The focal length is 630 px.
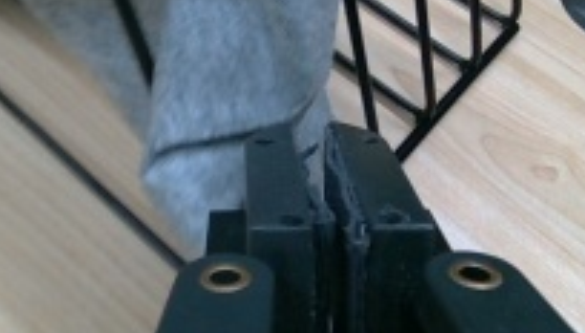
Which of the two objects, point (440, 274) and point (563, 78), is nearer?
point (440, 274)

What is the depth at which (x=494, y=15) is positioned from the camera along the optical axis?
24.9cm

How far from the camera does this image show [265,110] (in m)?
0.121

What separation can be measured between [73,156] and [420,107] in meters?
0.118

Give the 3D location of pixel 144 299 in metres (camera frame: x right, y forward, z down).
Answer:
(-0.041, 0.173, 0.037)

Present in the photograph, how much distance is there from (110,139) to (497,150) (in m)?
0.130

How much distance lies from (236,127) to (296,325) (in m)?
0.051

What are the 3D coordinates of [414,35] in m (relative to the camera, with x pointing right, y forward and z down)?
(0.046, 0.239, -0.050)

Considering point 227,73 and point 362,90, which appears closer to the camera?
point 227,73

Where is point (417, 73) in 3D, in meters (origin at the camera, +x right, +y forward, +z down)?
(0.045, 0.230, -0.034)

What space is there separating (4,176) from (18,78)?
3.7 cm

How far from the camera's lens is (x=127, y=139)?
0.646 ft

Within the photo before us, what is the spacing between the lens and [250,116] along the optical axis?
0.396 ft

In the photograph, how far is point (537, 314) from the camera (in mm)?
65

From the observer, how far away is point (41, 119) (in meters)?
0.195

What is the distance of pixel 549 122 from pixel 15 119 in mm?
184

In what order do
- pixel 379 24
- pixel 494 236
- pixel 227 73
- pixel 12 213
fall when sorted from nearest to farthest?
pixel 227 73, pixel 12 213, pixel 494 236, pixel 379 24

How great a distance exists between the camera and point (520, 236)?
0.203 metres

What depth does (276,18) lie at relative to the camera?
0.361 ft

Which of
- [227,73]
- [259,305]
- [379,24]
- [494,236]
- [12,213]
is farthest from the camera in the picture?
[379,24]

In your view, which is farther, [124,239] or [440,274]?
[124,239]

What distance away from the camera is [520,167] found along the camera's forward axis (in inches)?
8.53
